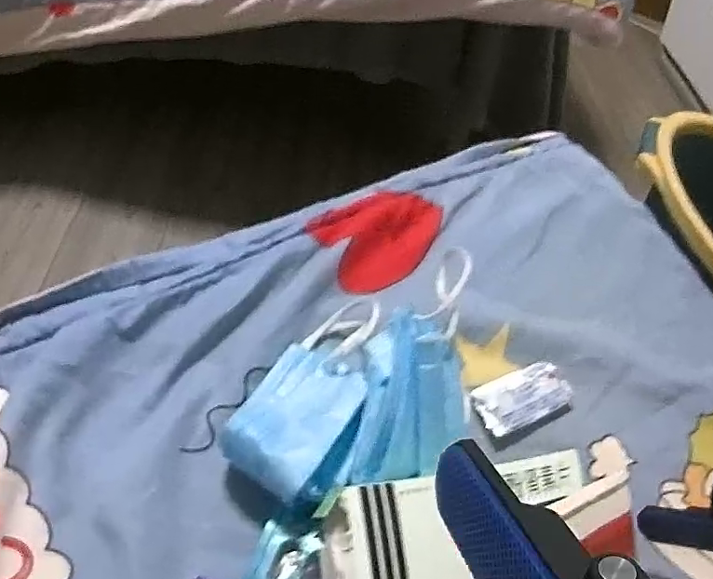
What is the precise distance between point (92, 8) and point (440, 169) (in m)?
0.413

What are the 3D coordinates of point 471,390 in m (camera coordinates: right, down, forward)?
(0.063, 0.053, 0.303)

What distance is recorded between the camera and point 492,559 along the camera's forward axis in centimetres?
9.3

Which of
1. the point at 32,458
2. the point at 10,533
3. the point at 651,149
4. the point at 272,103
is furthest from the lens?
the point at 272,103

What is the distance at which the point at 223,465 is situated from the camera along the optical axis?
257 mm

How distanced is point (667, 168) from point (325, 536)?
1.261ft

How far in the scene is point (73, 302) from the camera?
0.282 m

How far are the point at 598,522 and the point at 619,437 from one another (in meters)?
0.083

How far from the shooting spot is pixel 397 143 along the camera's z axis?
2.593 feet

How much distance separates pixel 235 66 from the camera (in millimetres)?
849

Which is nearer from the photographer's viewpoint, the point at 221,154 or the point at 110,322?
the point at 110,322

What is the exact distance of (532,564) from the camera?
0.080 metres

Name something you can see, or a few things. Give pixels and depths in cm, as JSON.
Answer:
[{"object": "pale green medicine box", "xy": [406, 562], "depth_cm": 19.9}, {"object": "foil sachet", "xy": [521, 398], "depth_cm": 29.5}]

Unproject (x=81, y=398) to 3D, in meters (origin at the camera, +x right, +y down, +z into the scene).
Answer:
(-0.133, 0.055, 0.255)

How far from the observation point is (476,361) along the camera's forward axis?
315 millimetres

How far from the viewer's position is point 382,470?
230 millimetres

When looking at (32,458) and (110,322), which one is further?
(110,322)

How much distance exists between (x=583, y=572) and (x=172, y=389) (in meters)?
0.235
